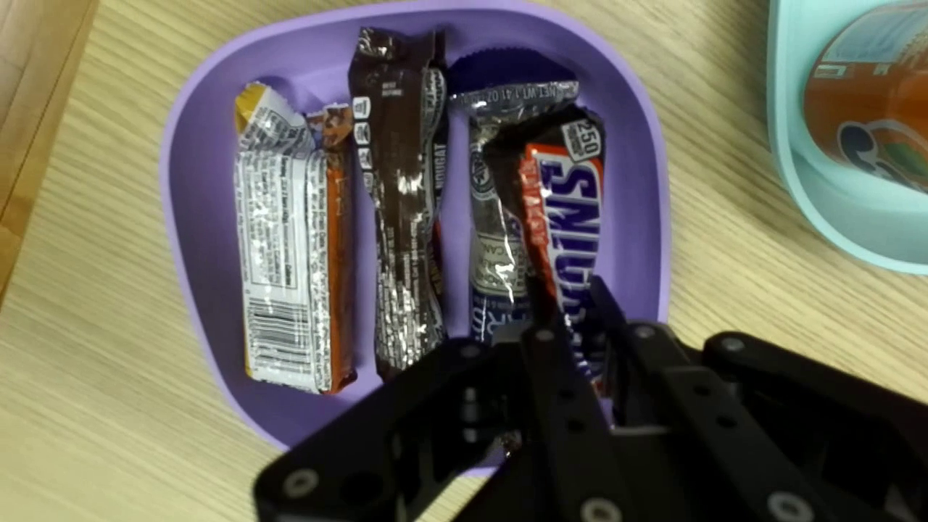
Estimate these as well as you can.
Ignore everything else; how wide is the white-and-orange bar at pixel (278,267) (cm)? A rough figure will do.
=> I'd estimate 4 centimetres.
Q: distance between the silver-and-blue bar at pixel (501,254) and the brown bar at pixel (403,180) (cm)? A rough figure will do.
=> ~4 centimetres
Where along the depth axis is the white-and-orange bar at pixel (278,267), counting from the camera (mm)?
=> I'd estimate 202 millimetres.
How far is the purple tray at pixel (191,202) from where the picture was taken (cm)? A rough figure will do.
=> It's about 20 centimetres away.
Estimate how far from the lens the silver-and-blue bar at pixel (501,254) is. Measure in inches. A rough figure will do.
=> 8 inches, roughly.
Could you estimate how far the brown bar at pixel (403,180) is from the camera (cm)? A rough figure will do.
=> That's 18 centimetres.
